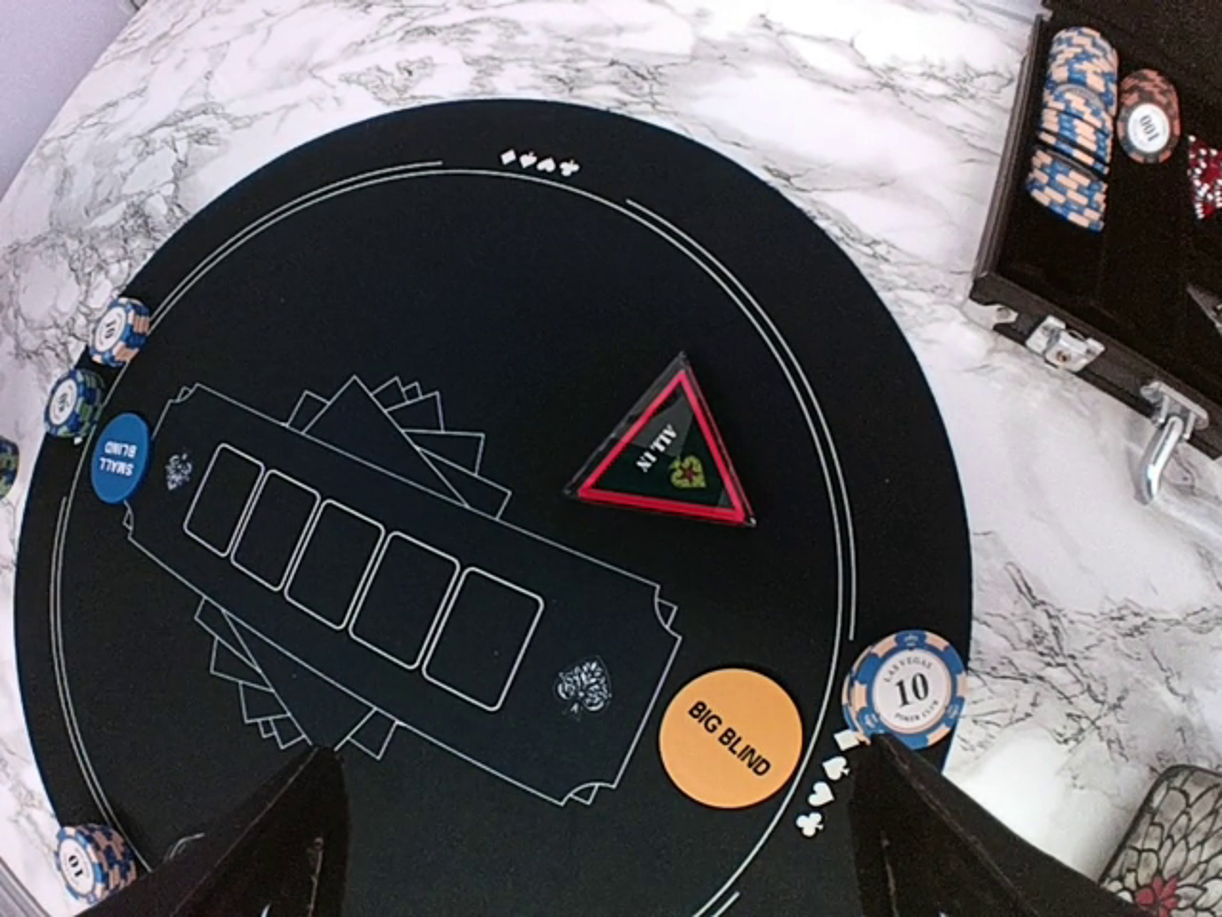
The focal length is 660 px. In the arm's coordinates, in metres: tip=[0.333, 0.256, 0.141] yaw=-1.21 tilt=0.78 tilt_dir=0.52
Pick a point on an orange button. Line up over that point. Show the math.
Orange button: pixel (732, 726)
Where the gripper would land: (656, 716)
Gap right in the picture ≈ 0.025 m
Gap up in the picture ≈ -0.004 m
Picture right, in the arm's axes = (cos(yaw), sin(yaw)) = (cos(-1.21), sin(-1.21)) = (0.353, -0.936)
Picture up, in the arm's axes = (-sin(yaw), cos(yaw)) = (0.936, 0.353)
Move = gap right * picture right + gap up * picture up = 0.025 * (0.353, -0.936) + (-0.004) * (0.936, 0.353) = (0.005, -0.025) m
New position = tip + move = (0.333, 0.256) + (0.005, -0.025) = (0.338, 0.231) m
Distance to move = sqrt(0.005^2 + (-0.025)^2) = 0.025 m
Lined up already (within 0.02 m)? 0.025 >= 0.02, so no
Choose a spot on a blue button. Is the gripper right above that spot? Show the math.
Blue button: pixel (121, 453)
Where the gripper would land: (656, 716)
Gap right in the picture ≈ -0.272 m
Gap up in the picture ≈ 0.109 m
Picture right, in the arm's axes = (cos(yaw), sin(yaw)) = (cos(-1.21), sin(-1.21)) = (0.353, -0.936)
Picture up, in the arm's axes = (-sin(yaw), cos(yaw)) = (0.936, 0.353)
Move = gap right * picture right + gap up * picture up = -0.272 * (0.353, -0.936) + 0.109 * (0.936, 0.353) = (0.006, 0.293) m
New position = tip + move = (0.333, 0.256) + (0.006, 0.293) = (0.339, 0.549) m
Distance to move = sqrt(0.006^2 + 0.293^2) = 0.293 m
Lined up (within 0.02 m)? 0.293 >= 0.02, so no
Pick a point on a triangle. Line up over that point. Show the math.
Triangle: pixel (663, 463)
Where the gripper would land: (656, 716)
Gap right in the picture ≈ 0.005 m
Gap up in the picture ≈ 0.089 m
Picture right, in the arm's axes = (cos(yaw), sin(yaw)) = (cos(-1.21), sin(-1.21)) = (0.353, -0.936)
Picture up, in the arm's axes = (-sin(yaw), cos(yaw)) = (0.936, 0.353)
Move = gap right * picture right + gap up * picture up = 0.005 * (0.353, -0.936) + 0.089 * (0.936, 0.353) = (0.085, 0.027) m
New position = tip + move = (0.333, 0.256) + (0.085, 0.027) = (0.418, 0.283) m
Distance to move = sqrt(0.085^2 + 0.027^2) = 0.089 m
Lined up already (within 0.02 m)? 0.089 >= 0.02, so no
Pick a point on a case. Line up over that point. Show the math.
Case: pixel (1117, 304)
Where the gripper would land: (656, 716)
Gap right in the picture ≈ 0.199 m
Gap up in the picture ≈ 0.140 m
Picture right, in the arm's axes = (cos(yaw), sin(yaw)) = (cos(-1.21), sin(-1.21)) = (0.353, -0.936)
Picture up, in the arm's axes = (-sin(yaw), cos(yaw)) = (0.936, 0.353)
Move = gap right * picture right + gap up * picture up = 0.199 * (0.353, -0.936) + 0.140 * (0.936, 0.353) = (0.201, -0.137) m
New position = tip + move = (0.333, 0.256) + (0.201, -0.137) = (0.534, 0.119) m
Distance to move = sqrt(0.201^2 + (-0.137)^2) = 0.243 m
Lined up already (within 0.02 m)? 0.243 >= 0.02, so no
